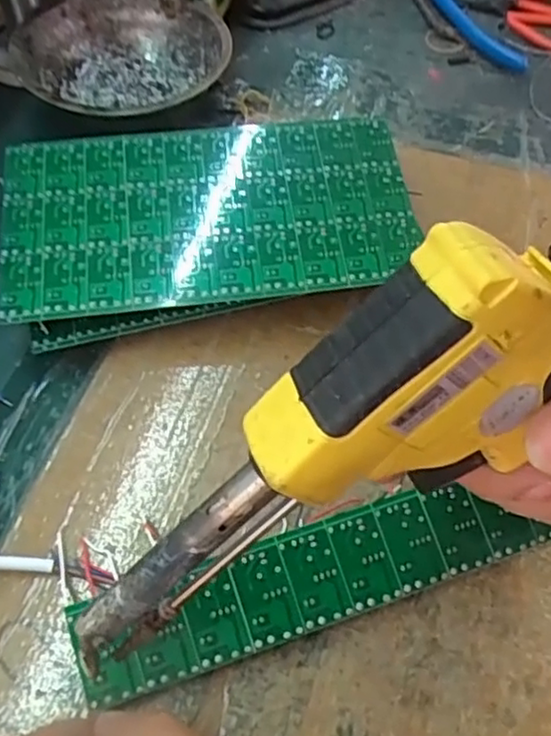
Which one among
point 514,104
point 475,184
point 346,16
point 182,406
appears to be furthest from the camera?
point 346,16

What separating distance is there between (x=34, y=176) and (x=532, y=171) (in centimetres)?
28.6

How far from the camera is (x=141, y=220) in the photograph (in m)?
0.35

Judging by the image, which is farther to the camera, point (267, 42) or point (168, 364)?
point (267, 42)

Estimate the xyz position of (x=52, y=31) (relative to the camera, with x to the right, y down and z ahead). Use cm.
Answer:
(-13.9, -20.9, 44.5)

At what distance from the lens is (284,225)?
0.35 meters

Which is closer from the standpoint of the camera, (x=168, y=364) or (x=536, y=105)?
(x=168, y=364)

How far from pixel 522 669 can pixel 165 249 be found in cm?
24.4

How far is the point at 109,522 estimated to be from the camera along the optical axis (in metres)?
0.29

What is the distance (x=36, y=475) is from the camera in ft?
1.00

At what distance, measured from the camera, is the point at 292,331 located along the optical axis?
1.143 ft

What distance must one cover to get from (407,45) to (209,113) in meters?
0.16

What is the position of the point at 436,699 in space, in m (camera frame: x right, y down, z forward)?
(0.061, 0.125, 0.251)

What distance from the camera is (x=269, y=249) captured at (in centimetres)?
34.1

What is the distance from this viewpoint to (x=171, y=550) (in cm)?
20.1

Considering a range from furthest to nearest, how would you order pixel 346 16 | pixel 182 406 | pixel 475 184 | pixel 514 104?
pixel 346 16 → pixel 514 104 → pixel 475 184 → pixel 182 406

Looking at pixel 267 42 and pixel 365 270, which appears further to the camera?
pixel 267 42

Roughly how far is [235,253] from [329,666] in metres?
0.19

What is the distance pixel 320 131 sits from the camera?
37.8cm

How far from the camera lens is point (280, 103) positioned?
0.45m

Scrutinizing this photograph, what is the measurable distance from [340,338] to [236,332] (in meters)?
0.17

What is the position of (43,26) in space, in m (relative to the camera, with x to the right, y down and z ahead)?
(-0.142, -0.209, 0.437)
